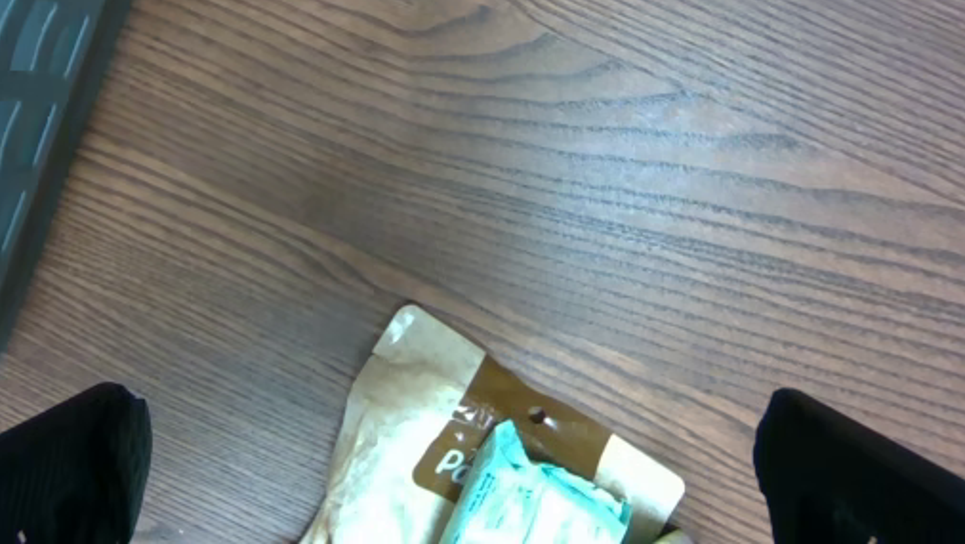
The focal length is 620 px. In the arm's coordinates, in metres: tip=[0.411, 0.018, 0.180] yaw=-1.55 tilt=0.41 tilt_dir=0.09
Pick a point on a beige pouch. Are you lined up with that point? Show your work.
Beige pouch: at (437, 392)
Where the gripper would land: (446, 258)
Offset right in the image: about -0.003 m
Offset up in the image: about -0.056 m
Image right, in the arm's axes = (cos(yaw), sin(yaw)) = (cos(-1.55), sin(-1.55)) = (0.021, -1.000)
Image up, in the arm's axes = (-sin(yaw), cos(yaw)) = (1.000, 0.021)
Move = offset right * image right + offset up * image up = -0.003 * (0.021, -1.000) + (-0.056) * (1.000, 0.021) = (-0.056, 0.002) m
Target = tip + move = (0.411, 0.018) + (-0.056, 0.002) = (0.355, 0.020) m
Length of the move = sqrt((-0.056)^2 + 0.002^2) = 0.056 m
Lined up (within 0.02 m)? 0.056 >= 0.02, so no
